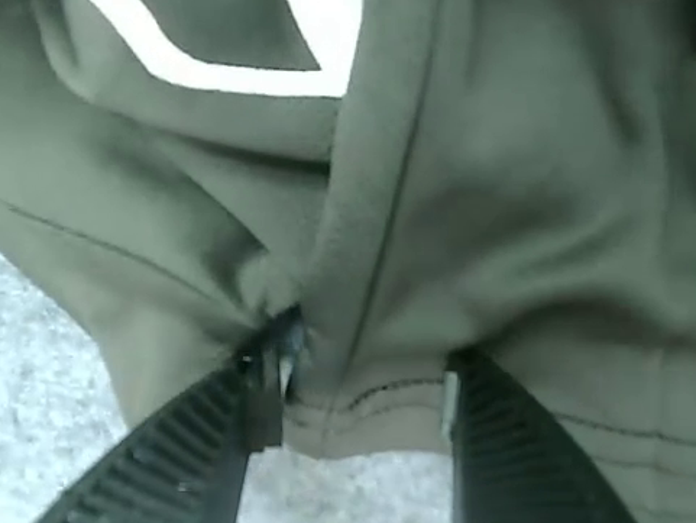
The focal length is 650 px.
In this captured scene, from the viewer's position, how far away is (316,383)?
0.392ft

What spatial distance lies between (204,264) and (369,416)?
4.6 centimetres

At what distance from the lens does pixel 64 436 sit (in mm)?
134

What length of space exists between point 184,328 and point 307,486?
0.053m

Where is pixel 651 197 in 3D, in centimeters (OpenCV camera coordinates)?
(4.9, -1.0, 10.8)

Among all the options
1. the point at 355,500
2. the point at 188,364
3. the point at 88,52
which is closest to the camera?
the point at 88,52

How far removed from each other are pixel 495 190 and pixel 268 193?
3.5cm

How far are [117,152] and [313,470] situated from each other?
0.257ft

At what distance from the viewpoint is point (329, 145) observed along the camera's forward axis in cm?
9.9

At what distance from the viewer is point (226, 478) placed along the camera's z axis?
99 mm

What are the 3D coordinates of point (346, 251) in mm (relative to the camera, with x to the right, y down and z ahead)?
(0, -2, 99)

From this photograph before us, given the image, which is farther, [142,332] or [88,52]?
[142,332]

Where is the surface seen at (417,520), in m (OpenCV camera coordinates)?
(0.015, 0.057, 0.146)

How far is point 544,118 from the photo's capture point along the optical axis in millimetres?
96

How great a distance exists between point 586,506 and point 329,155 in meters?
0.060

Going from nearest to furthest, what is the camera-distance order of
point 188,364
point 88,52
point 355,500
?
1. point 88,52
2. point 188,364
3. point 355,500

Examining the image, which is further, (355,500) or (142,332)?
(355,500)

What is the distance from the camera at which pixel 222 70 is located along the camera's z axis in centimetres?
9.2

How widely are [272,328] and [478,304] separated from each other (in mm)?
36

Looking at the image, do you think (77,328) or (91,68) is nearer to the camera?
(91,68)

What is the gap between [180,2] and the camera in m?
0.087

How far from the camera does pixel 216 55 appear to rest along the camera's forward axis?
0.091 m

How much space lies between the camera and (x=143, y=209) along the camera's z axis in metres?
0.101
